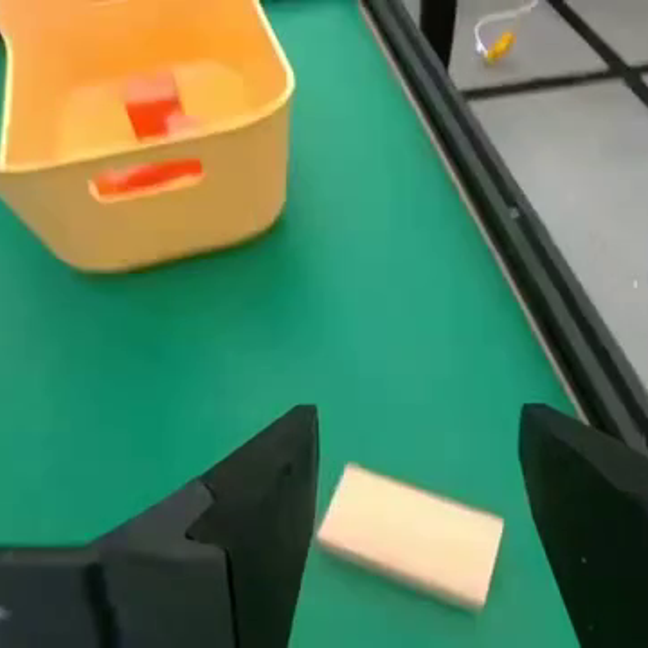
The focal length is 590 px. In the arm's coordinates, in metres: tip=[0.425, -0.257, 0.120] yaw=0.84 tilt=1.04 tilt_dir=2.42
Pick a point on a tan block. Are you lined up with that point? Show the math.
Tan block: pixel (409, 537)
Where the gripper would land if lowered straight down: (398, 598)
Offset right in the picture ≈ 0.004 m
Offset up in the picture ≈ 0.017 m
Picture right, in the arm's axes = (cos(yaw), sin(yaw)) = (cos(0.84), sin(0.84)) = (0.667, 0.745)
Picture up, in the arm's axes = (-sin(yaw), cos(yaw)) = (-0.745, 0.667)
Move = offset right · picture right + offset up · picture up = 0.004 · (0.667, 0.745) + 0.017 · (-0.745, 0.667) = (-0.010, 0.014) m
New position = tip + move = (0.425, -0.257) + (-0.010, 0.014) = (0.415, -0.243) m
Length of the move = √((-0.010)² + 0.014²) = 0.017 m
Lined up (within 0.02 m)? 0.017 < 0.02, so yes
